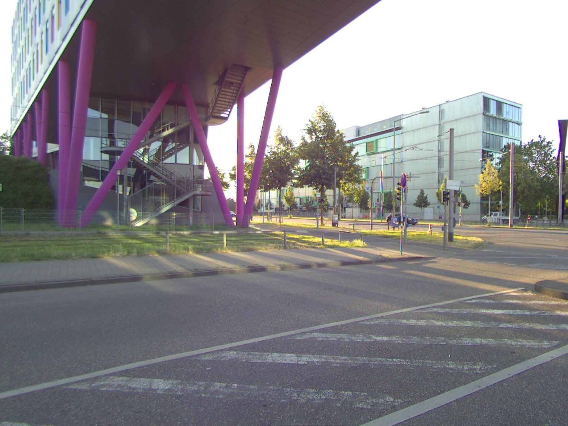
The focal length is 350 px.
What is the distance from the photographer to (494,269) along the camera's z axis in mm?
9895

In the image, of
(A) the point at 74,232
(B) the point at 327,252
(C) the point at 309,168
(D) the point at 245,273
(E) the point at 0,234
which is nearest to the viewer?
(D) the point at 245,273

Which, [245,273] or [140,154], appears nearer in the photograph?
[245,273]

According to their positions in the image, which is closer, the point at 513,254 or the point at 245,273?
the point at 245,273

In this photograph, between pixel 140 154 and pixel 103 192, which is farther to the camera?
pixel 140 154

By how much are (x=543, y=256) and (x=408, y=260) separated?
576 centimetres

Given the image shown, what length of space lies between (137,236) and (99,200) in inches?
621

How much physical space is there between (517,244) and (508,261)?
24.2 ft

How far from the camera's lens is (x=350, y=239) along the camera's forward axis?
19.1 m

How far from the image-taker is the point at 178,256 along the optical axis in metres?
11.4

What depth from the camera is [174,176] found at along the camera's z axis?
118ft

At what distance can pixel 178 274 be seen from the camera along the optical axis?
913 centimetres

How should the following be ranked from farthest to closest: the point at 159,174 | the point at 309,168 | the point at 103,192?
the point at 309,168 > the point at 159,174 > the point at 103,192

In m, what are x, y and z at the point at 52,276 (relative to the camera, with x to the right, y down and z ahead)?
(-5.25, 1.38, 8.21)

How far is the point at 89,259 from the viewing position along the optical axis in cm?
1041

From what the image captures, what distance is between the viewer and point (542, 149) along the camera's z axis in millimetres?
64151

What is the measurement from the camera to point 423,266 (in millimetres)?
10694

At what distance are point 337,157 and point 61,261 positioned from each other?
3075 centimetres

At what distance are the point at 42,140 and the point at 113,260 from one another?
30.4 metres

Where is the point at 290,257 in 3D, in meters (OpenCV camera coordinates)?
(0.23, 1.43, 11.74)

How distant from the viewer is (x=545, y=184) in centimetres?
6140

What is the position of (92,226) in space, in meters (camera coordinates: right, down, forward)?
(-12.72, 0.88, 23.94)

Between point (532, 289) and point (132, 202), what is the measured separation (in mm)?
33696
